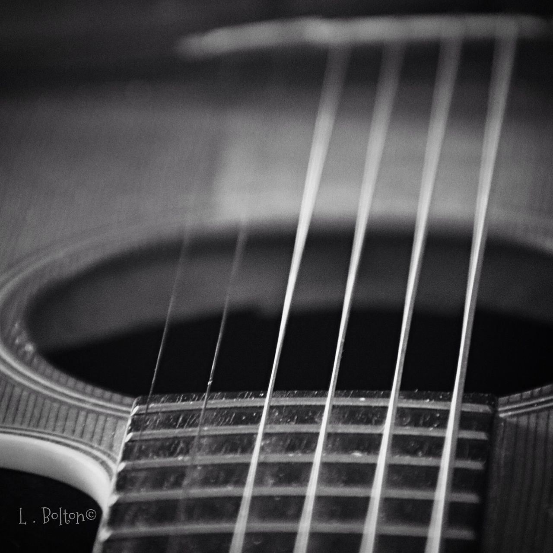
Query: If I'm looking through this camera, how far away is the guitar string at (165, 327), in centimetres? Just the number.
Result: 19.2
